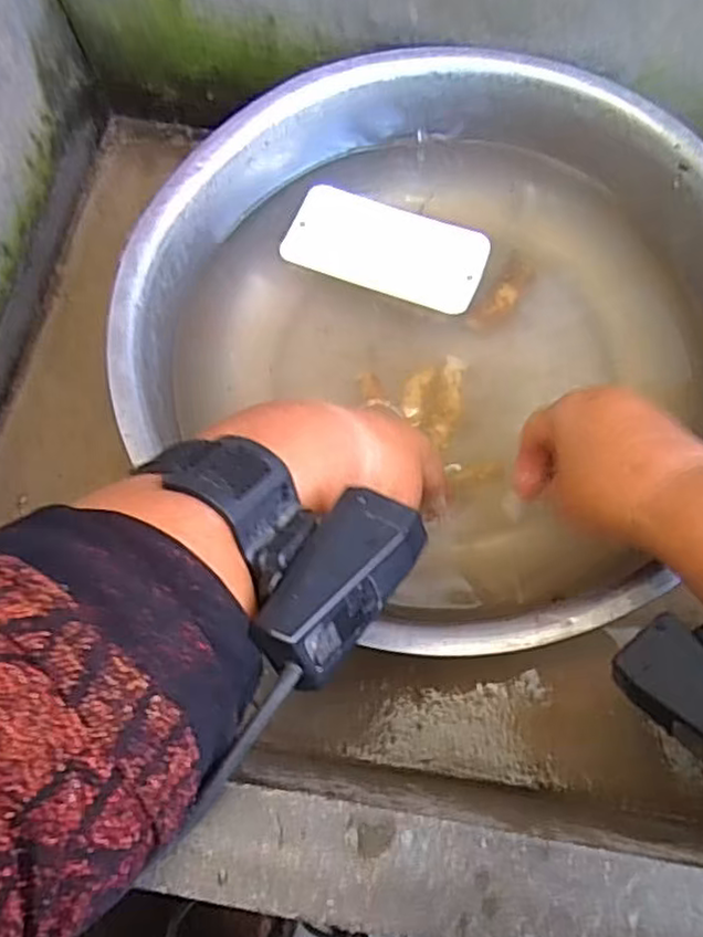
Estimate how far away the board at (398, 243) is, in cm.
50.7
